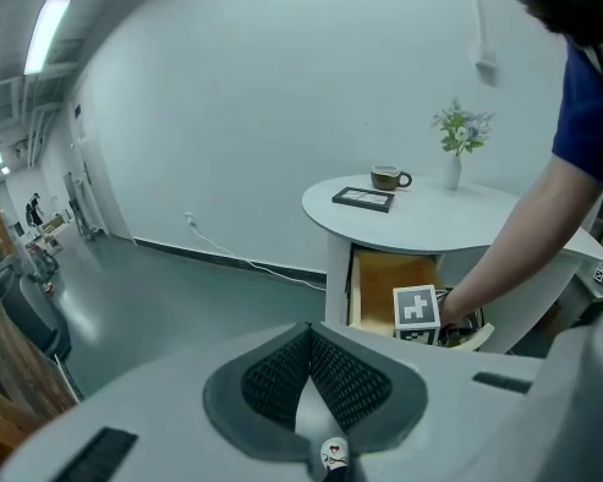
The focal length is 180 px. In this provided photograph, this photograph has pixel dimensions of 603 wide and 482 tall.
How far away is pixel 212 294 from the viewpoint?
1.207m

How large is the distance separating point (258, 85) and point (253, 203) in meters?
0.631

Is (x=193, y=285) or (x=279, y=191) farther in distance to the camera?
(x=193, y=285)

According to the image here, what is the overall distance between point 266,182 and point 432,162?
0.830 metres

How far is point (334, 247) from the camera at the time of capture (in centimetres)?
55.7

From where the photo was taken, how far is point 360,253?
0.498 meters

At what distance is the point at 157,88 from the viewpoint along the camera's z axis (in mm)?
791

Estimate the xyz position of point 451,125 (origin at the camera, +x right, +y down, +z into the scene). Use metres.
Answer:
(0.488, -0.373, 0.434)

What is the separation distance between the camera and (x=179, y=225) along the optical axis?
4.485 ft

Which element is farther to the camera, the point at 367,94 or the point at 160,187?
the point at 160,187

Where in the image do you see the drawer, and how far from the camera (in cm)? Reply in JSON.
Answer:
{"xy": [382, 284], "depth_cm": 51.6}

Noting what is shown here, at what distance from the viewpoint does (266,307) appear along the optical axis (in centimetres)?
111.6

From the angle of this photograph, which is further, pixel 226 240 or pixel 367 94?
pixel 226 240

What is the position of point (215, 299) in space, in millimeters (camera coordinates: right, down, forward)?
(-584, 399, 1171)

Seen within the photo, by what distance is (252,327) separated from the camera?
1.002 meters

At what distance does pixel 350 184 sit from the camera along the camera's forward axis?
62.7 cm

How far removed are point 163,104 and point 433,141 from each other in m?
1.534

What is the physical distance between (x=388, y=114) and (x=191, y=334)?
1.518 metres
